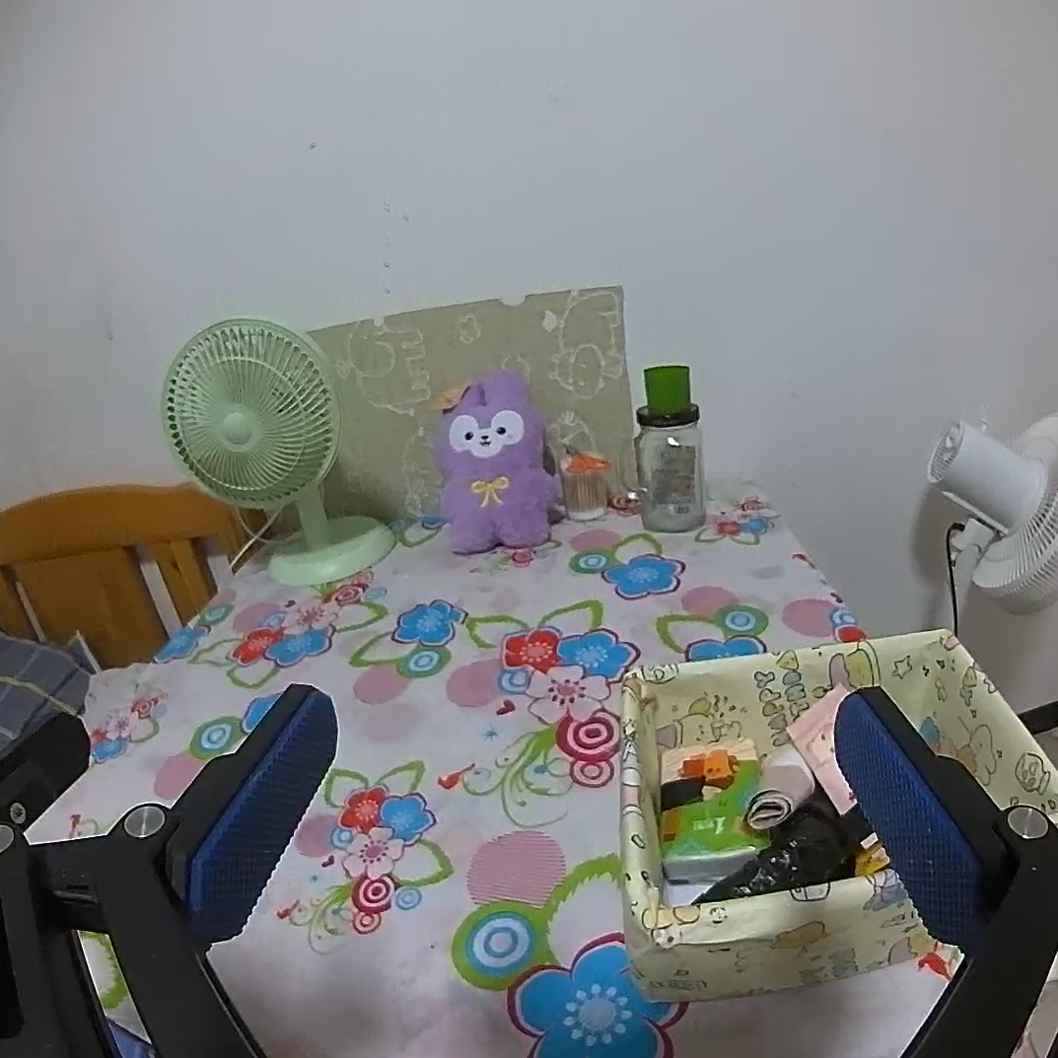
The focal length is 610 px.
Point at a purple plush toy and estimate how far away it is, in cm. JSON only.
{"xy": [498, 490], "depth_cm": 68.3}
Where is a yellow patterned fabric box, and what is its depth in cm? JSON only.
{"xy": [848, 927], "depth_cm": 17.3}
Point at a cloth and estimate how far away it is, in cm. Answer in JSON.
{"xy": [432, 957], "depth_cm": 24.7}
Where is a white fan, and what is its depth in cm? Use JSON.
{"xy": [1040, 499], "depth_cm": 61.8}
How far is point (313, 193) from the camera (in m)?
0.657
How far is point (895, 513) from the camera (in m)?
0.843
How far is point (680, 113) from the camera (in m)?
0.635
